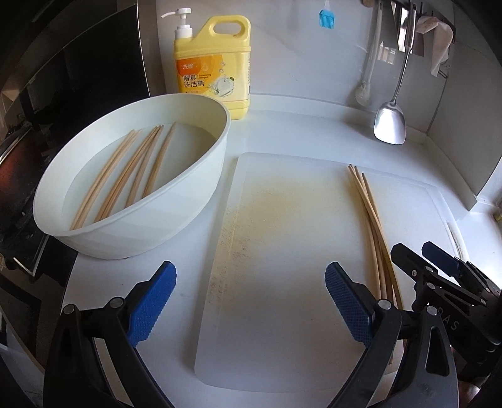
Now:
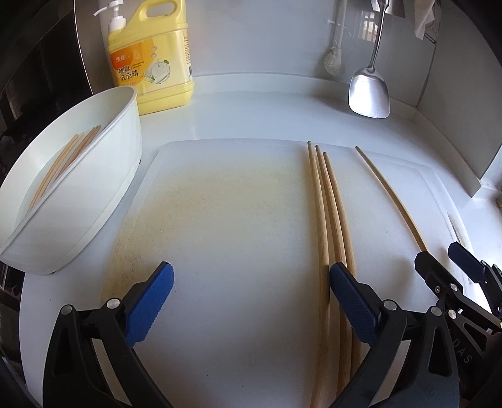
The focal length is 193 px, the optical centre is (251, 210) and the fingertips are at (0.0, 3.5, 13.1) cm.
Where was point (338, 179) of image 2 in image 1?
[372, 195]
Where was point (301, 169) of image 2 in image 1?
[347, 187]
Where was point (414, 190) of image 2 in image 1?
[422, 204]
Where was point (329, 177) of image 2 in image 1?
[368, 195]
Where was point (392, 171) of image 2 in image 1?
[407, 189]
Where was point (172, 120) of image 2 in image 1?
[233, 132]
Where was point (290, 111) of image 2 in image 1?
[331, 136]
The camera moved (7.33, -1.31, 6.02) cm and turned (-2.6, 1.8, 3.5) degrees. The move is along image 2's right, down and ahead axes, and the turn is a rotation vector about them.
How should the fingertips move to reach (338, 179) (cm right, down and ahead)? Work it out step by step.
In image 1: (372, 195)
Lens distortion: too large to triangulate
Depth by eye ≈ 16.5 cm
Right of the camera ≈ 8.1 cm
Down from the camera ≈ -2.9 cm
Offset = (right, down, depth) - fingertips = (8.1, -2.9, 16.5) - (0.0, 3.5, 13.1) = (8.1, -6.4, 3.4) cm
Would the fingertips close on that exact spot? no
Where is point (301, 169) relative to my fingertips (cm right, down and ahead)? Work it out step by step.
In image 1: (347, 187)
Lens distortion: too large to triangulate
Depth by eye ≈ 17.1 cm
Right of the camera ≈ 4.7 cm
Down from the camera ≈ -3.7 cm
Offset = (right, down, depth) - fingertips = (4.7, -3.7, 17.1) - (0.0, 3.5, 13.1) = (4.7, -7.2, 4.0) cm
Would the fingertips close on that exact spot? no
